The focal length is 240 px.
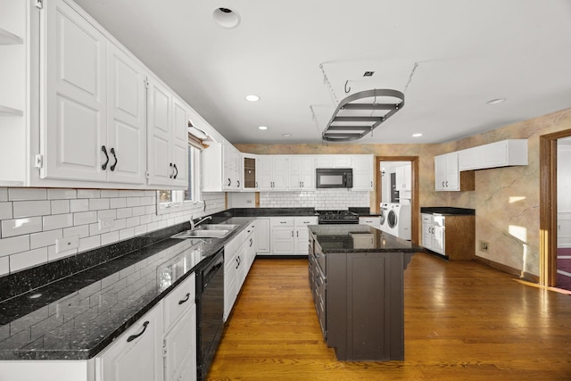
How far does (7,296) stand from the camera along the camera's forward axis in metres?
1.09

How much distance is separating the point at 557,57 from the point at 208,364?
12.4 feet

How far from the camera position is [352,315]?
6.54 ft

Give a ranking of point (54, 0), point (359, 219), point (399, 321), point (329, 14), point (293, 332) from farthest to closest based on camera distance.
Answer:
point (359, 219) → point (293, 332) → point (399, 321) → point (329, 14) → point (54, 0)

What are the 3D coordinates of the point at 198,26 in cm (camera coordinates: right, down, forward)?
(-59, -111, 164)

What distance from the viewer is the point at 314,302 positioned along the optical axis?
113 inches

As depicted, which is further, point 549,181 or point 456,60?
point 549,181

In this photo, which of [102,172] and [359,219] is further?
[359,219]

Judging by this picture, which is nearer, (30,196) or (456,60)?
(30,196)

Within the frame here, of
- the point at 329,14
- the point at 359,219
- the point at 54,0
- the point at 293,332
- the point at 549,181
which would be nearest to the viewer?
the point at 54,0

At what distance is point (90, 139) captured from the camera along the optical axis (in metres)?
1.19

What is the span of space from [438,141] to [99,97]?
5976 millimetres

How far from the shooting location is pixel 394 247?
1.95 metres

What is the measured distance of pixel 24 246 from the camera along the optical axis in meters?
1.19

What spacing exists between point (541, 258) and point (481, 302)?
1.53 m

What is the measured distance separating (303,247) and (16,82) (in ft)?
14.9

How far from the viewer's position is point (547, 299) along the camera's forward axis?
3094 millimetres

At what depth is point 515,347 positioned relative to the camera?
217cm

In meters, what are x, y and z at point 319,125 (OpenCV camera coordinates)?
(0.57, -1.08, 4.03)

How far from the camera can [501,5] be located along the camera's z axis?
148 centimetres

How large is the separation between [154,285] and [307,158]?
4.28m

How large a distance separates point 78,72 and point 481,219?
19.6 ft

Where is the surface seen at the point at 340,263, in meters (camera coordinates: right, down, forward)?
(0.45, 0.60, 2.01)
